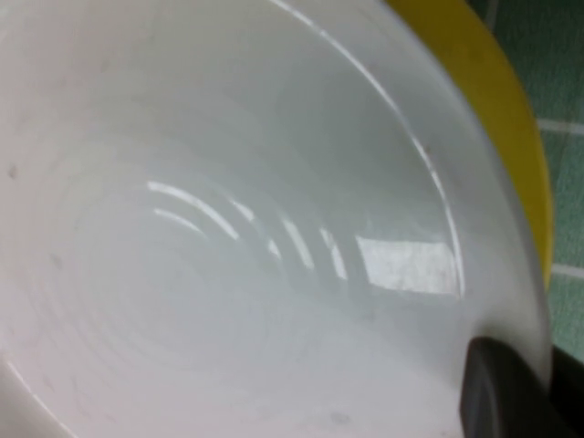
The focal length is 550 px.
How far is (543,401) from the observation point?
0.09 metres

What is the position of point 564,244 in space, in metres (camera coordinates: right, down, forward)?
(0.097, 0.007, 0.193)

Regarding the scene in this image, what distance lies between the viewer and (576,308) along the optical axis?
7.69 inches

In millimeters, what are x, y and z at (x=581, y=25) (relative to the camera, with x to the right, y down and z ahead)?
(97, -66, 182)

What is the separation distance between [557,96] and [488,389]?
130 millimetres

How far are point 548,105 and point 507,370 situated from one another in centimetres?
12.3

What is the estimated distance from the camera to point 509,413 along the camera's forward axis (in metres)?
0.08

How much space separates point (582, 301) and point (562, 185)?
0.04 m

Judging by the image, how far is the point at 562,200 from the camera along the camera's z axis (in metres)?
0.19

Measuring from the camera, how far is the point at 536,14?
0.606 ft

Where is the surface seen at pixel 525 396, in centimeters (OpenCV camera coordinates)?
(3.8, 2.7, 8.8)

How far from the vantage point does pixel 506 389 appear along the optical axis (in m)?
0.09

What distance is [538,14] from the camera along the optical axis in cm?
18.4

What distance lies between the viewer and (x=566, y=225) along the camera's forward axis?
0.629 feet

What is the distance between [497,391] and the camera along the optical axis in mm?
89

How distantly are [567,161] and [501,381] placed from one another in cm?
12.3
